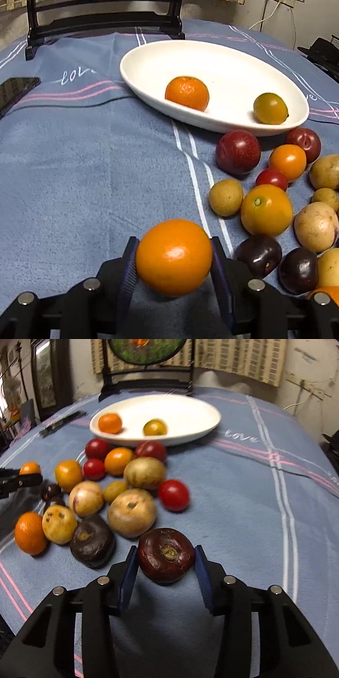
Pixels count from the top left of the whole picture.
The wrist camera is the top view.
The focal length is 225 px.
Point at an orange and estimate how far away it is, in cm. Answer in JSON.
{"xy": [174, 257], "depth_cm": 9.3}
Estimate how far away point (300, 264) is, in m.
0.121
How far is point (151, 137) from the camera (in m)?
0.206
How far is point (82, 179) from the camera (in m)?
0.167
